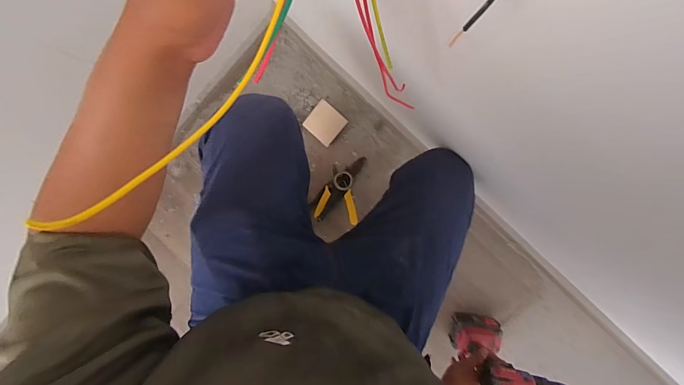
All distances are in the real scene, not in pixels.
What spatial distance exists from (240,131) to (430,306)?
1.281ft

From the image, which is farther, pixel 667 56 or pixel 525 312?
pixel 525 312

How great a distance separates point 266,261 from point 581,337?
2.541 ft

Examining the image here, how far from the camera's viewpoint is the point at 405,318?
51.6 centimetres

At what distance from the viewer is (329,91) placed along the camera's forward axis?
0.854 m

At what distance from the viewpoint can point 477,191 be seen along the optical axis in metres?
0.758

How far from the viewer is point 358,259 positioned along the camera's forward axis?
1.872ft

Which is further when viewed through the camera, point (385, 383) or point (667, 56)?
point (667, 56)

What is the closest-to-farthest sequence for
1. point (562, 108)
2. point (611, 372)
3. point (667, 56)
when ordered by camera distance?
point (667, 56) → point (562, 108) → point (611, 372)

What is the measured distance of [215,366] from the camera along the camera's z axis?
23.9 centimetres

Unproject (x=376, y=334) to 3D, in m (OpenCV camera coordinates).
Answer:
(0.039, 0.163, 0.393)

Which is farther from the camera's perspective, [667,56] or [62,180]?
[667,56]

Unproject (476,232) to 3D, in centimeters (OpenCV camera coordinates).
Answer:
(33.7, 10.0, 85.9)

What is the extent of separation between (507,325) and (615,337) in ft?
0.714

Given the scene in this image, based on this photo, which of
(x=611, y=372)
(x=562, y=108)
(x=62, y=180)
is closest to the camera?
(x=62, y=180)

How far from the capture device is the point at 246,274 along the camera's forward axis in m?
0.468

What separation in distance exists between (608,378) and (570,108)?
663mm

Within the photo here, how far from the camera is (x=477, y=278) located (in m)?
0.863

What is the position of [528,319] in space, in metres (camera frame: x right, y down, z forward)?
(0.450, 0.307, 0.827)

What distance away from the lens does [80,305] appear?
0.249 metres

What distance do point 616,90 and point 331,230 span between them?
1.996 ft

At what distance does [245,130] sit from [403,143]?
1.584 ft

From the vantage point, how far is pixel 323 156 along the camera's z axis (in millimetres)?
859
